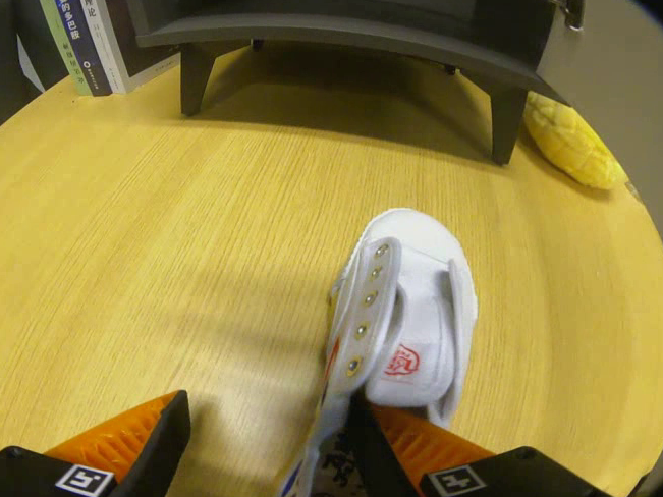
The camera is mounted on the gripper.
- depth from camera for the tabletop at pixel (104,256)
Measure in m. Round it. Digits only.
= 0.21
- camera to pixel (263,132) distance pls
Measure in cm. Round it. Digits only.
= 30
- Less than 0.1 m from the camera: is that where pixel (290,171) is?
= no
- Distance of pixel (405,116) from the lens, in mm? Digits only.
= 338
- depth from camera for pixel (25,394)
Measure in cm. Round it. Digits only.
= 14
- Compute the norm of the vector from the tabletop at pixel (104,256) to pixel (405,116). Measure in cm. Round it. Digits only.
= 33
